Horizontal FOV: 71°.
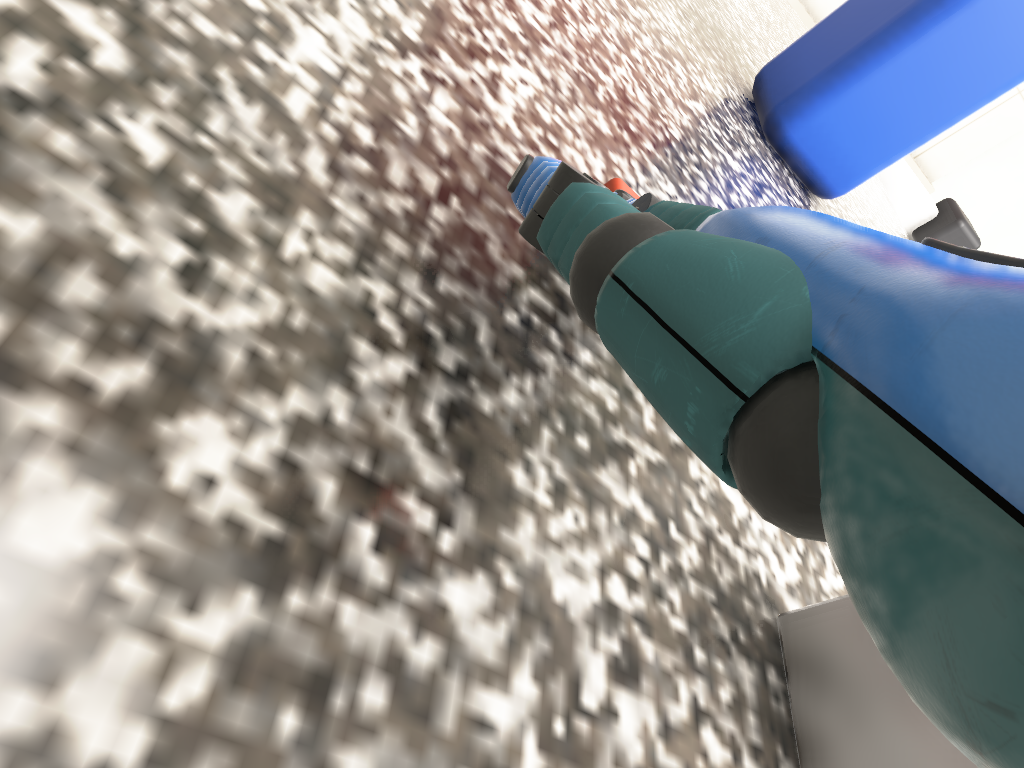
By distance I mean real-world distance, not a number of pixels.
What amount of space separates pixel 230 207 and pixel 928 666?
0.408ft

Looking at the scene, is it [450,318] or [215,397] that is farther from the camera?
[450,318]

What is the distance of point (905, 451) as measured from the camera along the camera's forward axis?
0.06 meters

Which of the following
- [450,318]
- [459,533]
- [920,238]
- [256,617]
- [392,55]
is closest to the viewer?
[256,617]

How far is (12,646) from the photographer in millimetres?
80

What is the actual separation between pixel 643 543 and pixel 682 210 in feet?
0.26

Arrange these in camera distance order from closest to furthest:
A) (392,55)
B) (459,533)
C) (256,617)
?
1. (256,617)
2. (459,533)
3. (392,55)

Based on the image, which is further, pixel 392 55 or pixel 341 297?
pixel 392 55

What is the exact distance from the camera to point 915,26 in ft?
1.40

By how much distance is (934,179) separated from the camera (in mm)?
1516

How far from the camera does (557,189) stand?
14.4 centimetres

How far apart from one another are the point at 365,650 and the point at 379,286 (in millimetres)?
73

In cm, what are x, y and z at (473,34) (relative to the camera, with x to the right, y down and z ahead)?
(-1.3, -11.6, 24.0)

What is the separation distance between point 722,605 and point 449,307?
0.340 feet

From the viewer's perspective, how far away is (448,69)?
0.22 meters

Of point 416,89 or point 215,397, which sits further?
point 416,89

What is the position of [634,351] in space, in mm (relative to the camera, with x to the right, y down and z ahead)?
(18, -5, 104)

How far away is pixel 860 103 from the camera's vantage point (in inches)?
18.11

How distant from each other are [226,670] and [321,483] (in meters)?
0.03

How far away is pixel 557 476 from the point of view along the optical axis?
16.2cm

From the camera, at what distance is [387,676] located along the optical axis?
110mm

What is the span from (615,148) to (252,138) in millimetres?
175

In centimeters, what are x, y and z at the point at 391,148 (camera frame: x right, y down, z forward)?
(-2.9, -5.7, 17.6)
